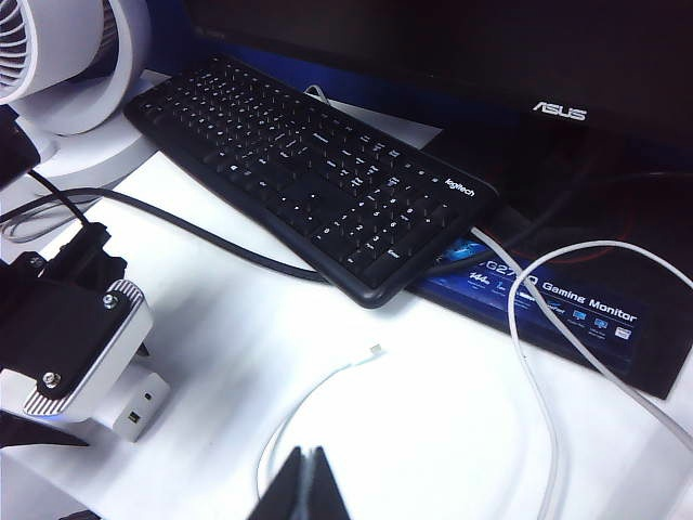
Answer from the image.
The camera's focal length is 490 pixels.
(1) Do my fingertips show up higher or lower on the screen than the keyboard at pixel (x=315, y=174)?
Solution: Lower.
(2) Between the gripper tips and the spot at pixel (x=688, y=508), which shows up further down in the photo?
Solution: The spot at pixel (x=688, y=508).
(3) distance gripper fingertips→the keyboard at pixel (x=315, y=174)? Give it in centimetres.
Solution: 37.3 cm.
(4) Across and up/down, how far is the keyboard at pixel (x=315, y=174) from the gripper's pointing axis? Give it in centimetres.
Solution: 3.3 cm to the left, 8.9 cm down.
